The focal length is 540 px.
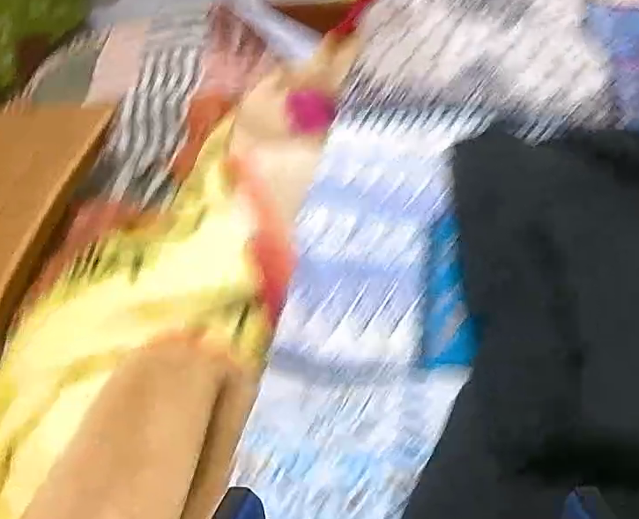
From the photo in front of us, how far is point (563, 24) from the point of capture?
423 millimetres

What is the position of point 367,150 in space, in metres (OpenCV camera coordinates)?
(0.033, -0.081, 0.396)

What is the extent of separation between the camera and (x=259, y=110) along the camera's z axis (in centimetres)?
45.5

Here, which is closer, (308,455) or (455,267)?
(308,455)

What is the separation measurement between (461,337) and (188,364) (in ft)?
0.472

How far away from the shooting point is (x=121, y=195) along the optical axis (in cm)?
54.9

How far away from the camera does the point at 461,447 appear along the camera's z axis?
0.227 m

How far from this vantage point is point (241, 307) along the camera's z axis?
0.288 metres

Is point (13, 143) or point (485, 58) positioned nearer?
point (485, 58)

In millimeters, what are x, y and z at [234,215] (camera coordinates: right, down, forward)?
(-51, -27, 318)

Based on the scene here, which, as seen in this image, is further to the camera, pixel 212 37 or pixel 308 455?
pixel 212 37

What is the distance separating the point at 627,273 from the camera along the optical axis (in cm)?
26.2

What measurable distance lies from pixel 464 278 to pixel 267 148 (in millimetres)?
180

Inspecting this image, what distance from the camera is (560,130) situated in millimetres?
374

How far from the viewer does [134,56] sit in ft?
2.494

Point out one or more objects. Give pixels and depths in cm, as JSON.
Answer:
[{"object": "yellow blanket", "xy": [121, 312], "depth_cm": 25.0}]

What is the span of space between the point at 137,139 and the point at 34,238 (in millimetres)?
277

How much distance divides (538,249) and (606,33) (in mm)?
293
